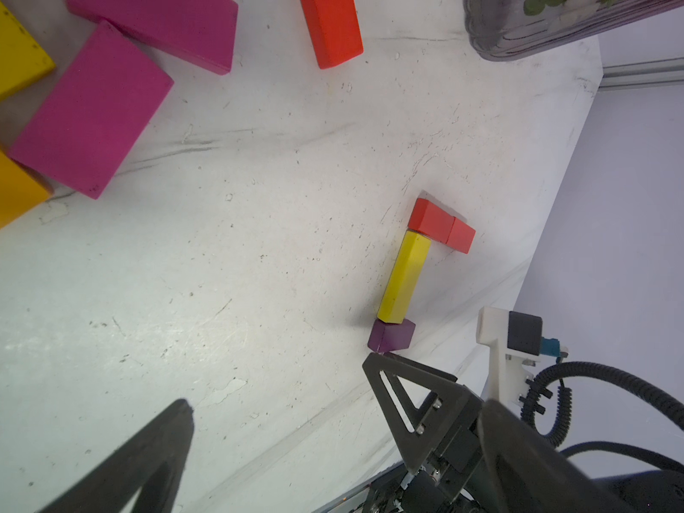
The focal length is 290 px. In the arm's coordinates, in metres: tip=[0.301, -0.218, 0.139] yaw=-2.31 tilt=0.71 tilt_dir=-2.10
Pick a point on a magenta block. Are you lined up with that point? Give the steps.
Magenta block: pixel (90, 112)
Going straight down, the gripper lands at: (218, 288)
Offset right in the image: about -0.043 m
Offset up in the image: about 0.091 m
Image right, in the arm's axes = (cos(yaw), sin(yaw)) = (cos(-2.31), sin(-2.31)) = (-0.674, -0.739)
Image up, in the arm's axes = (-sin(yaw), cos(yaw)) = (0.739, -0.674)
Move = offset right * image right + offset up * image up = -0.043 * (-0.674, -0.739) + 0.091 * (0.739, -0.674) = (0.096, -0.030) m
Goal = tip + move = (0.301, -0.218) + (0.096, -0.030) = (0.397, -0.248) m
Length of the move = sqrt(0.096^2 + (-0.030)^2) = 0.101 m
Lined up (within 0.02 m)? 0.101 >= 0.02, so no
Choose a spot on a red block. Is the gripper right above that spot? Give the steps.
Red block: pixel (440, 225)
Going straight down, the gripper lands at: (218, 288)
Offset right in the image: about 0.223 m
Offset up in the image: about 0.006 m
Image right, in the arm's axes = (cos(yaw), sin(yaw)) = (cos(-2.31), sin(-2.31)) = (-0.674, -0.739)
Image up, in the arm's axes = (-sin(yaw), cos(yaw)) = (0.739, -0.674)
Move = offset right * image right + offset up * image up = 0.223 * (-0.674, -0.739) + 0.006 * (0.739, -0.674) = (-0.146, -0.169) m
Goal = tip + move = (0.301, -0.218) + (-0.146, -0.169) = (0.155, -0.387) m
Length of the move = sqrt((-0.146)^2 + (-0.169)^2) = 0.223 m
Lined up (within 0.02 m)? 0.223 >= 0.02, so no
